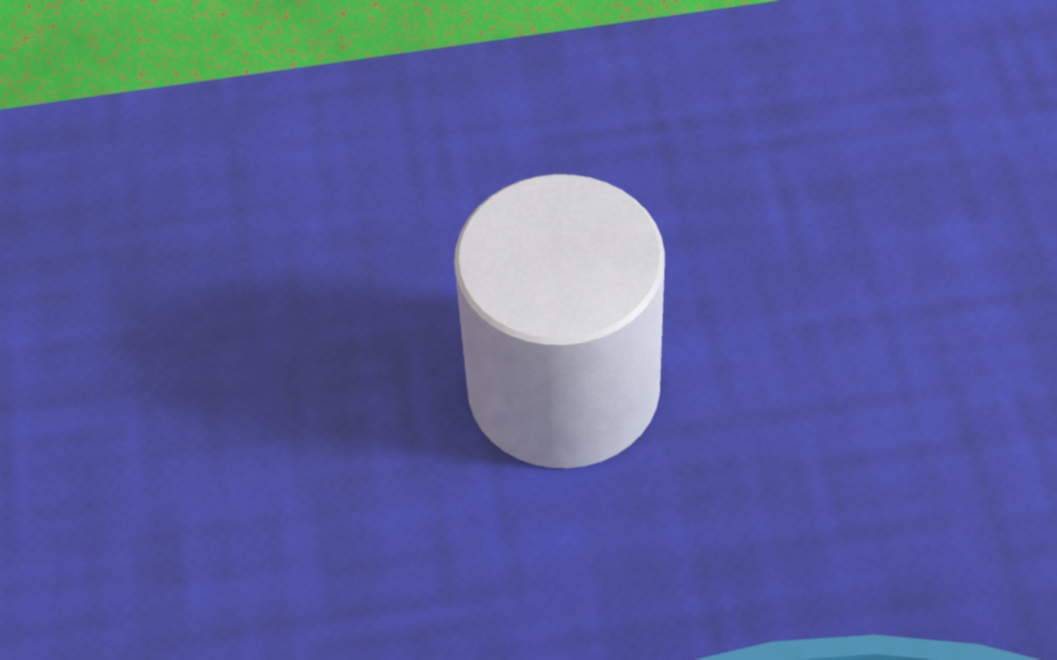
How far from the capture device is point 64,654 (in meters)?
0.35

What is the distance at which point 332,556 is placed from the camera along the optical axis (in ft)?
1.19

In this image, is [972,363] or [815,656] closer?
[815,656]

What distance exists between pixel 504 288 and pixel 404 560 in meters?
0.05

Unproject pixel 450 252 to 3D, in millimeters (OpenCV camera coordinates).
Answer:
(-14, -14, 397)

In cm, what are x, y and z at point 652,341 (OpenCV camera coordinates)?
(2.0, 0.2, 35.3)

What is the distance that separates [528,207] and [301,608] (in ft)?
0.25

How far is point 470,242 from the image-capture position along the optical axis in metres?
0.35

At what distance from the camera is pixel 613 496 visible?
36.7 centimetres

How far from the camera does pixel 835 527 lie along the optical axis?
0.36 metres

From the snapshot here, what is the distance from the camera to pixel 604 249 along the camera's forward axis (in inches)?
13.65

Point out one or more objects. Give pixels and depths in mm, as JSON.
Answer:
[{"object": "cylinder", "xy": [561, 318], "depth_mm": 339}]

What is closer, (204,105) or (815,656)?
(815,656)

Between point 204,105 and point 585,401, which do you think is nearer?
point 585,401

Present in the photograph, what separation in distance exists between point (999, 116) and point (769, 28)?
0.05 m

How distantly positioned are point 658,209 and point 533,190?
0.173 feet

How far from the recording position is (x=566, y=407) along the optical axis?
35.3 centimetres

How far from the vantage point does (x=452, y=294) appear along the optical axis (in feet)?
1.28
